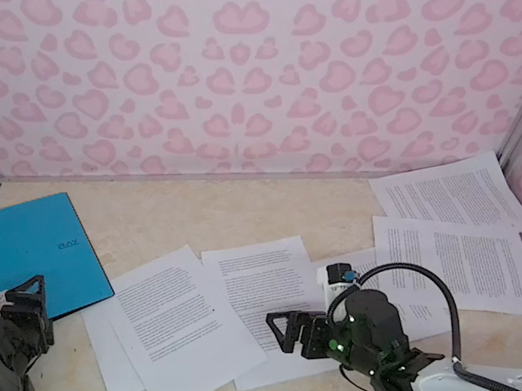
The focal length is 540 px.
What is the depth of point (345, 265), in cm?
82.8
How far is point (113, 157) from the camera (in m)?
1.226
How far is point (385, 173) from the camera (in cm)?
125.5
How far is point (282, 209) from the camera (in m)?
1.185
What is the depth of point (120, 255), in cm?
110.2
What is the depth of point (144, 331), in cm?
98.8
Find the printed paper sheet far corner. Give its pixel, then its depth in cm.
(415, 194), 120.6 cm
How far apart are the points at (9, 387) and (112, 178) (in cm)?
62.0
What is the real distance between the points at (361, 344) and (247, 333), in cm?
28.7
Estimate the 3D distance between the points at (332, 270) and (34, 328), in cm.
49.5
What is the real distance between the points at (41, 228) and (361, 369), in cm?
69.6
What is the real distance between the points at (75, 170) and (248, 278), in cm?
49.2
